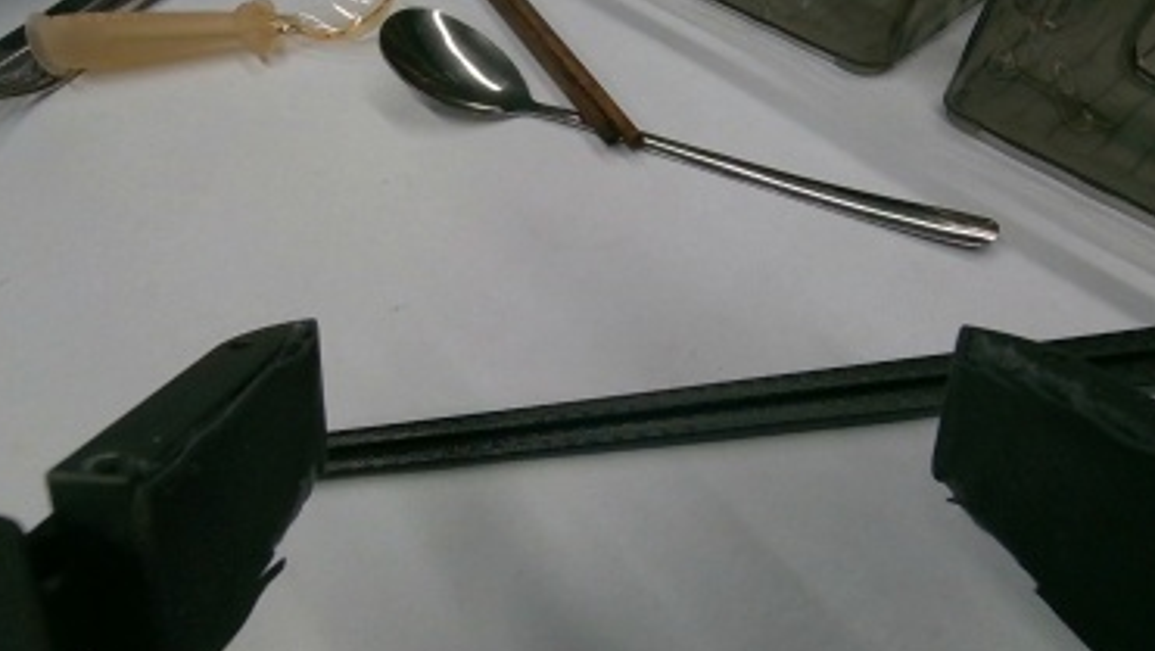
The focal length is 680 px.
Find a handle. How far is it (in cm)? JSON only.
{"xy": [85, 38], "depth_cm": 22.7}
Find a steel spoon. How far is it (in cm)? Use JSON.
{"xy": [446, 60], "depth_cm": 20.4}
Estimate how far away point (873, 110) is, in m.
0.198
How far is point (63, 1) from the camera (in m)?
0.263
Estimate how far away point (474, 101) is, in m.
0.204
